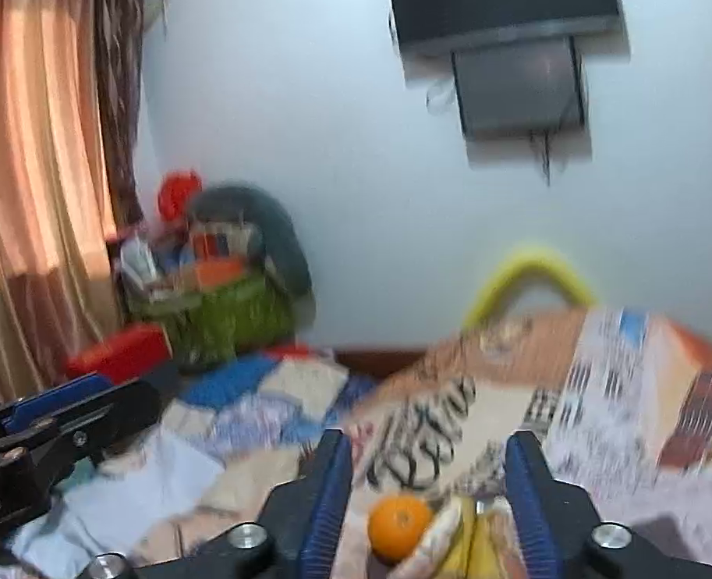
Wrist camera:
> How far away from the viewer does the spot at pixel column 95, row 162 sit? Use a full sentence.
The camera sees the spot at pixel column 95, row 162 at a depth of 1.85 metres.
> Please tell me the depth of the spot at pixel column 195, row 195 as seen from the camera. Use a full sentence.
The scene depth at the spot at pixel column 195, row 195 is 1.93 metres.
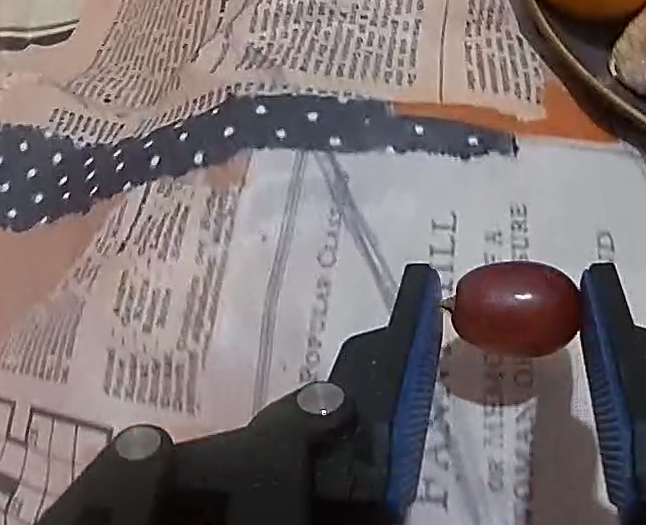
> How far away from the viewer does the spot at pixel column 289, row 102 sit? Use a full sentence.
The camera sees the spot at pixel column 289, row 102 at a depth of 0.18 metres.
> Please tell me the depth of the spot at pixel column 209, row 57 as seen from the camera. Use a full sentence.
The scene depth at the spot at pixel column 209, row 57 is 0.20 metres.
